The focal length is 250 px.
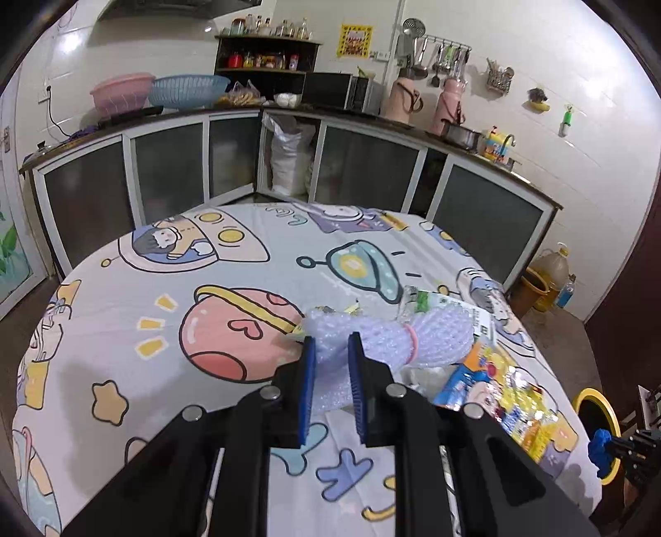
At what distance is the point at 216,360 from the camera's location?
24.6cm

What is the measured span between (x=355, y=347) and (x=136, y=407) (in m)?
0.236

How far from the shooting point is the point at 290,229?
0.477 meters

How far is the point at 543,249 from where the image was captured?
1.397 meters

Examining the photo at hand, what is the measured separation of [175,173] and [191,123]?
27.4 cm

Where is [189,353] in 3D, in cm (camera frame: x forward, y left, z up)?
(24.2, 15.7, -8.0)

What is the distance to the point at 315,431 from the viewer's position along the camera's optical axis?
0.212 m

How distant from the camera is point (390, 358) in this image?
0.139 m

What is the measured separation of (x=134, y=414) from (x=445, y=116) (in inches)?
67.54

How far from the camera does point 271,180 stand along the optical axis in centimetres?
166.7

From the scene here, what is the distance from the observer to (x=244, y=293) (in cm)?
33.3

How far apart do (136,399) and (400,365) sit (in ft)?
0.828

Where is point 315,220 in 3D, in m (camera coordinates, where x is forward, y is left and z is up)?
(0.518, 0.032, 0.125)

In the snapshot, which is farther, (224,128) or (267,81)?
(267,81)

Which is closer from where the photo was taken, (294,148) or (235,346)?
(235,346)

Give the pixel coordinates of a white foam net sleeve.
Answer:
(396, 336)

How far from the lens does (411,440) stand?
0.053m

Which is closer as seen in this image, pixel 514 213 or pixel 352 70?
pixel 514 213
